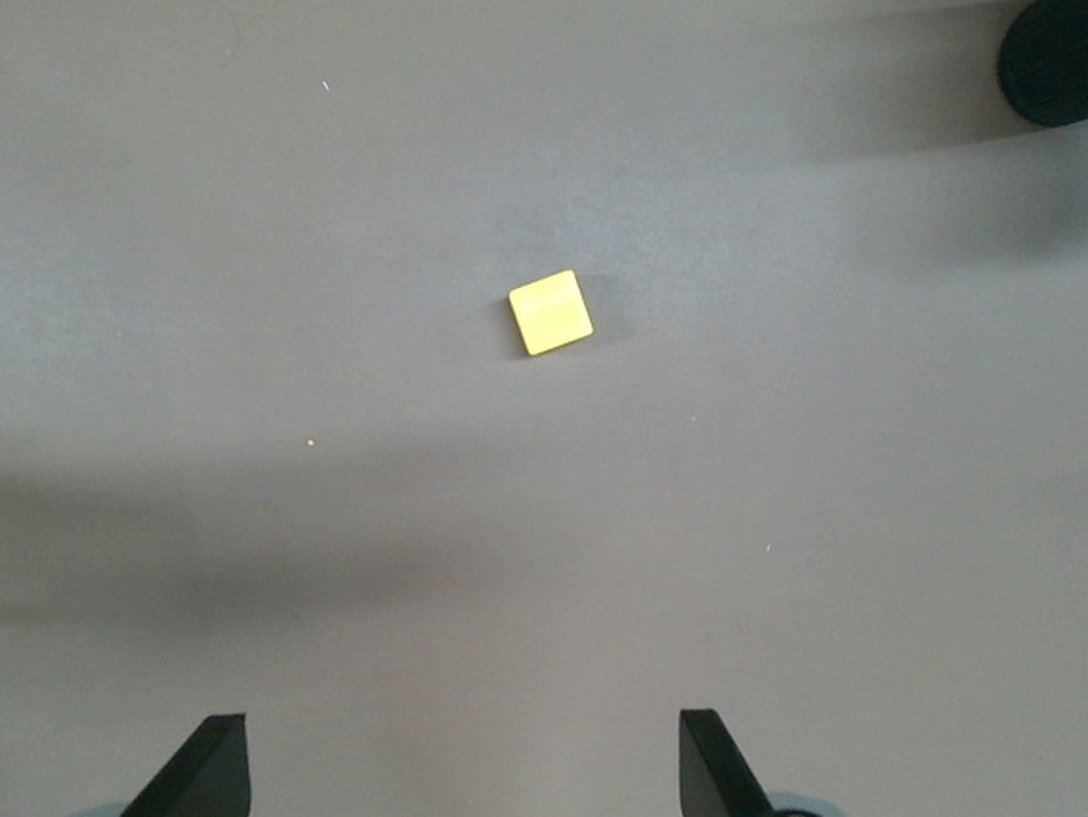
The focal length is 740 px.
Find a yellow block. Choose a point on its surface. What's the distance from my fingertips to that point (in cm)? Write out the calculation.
Where the fingertips would meet: pixel (464, 725), depth ~ 16.4 cm
Yellow block: pixel (548, 308), depth ~ 54.7 cm
Ahead = object depth - fingertip depth = 54.7 - 16.4 = 38.3 cm
Right of the fingertips ~ 3.8 cm
Down from the fingertips ~ -17.1 cm
Total distance = sqrt(ahead**2 + right**2 + down**2) = sqrt(38.3**2 + 3.8**2 + (-17.1)**2) = 42.1 cm
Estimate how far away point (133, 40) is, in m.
0.544
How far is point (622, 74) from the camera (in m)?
0.555
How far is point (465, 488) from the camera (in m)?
0.610
